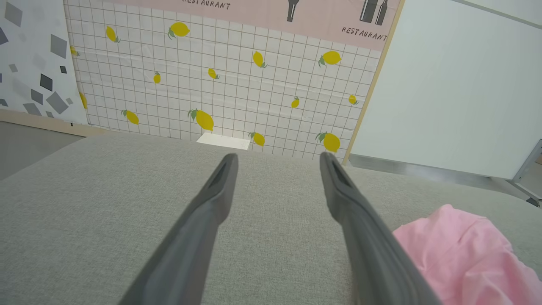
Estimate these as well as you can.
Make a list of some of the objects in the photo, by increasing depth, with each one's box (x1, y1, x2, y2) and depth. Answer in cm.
1. pink cloth: [393, 205, 542, 305]; 19.1 cm
2. white flat box: [197, 133, 250, 150]; 91.9 cm
3. white board: [351, 0, 542, 179]; 95.5 cm

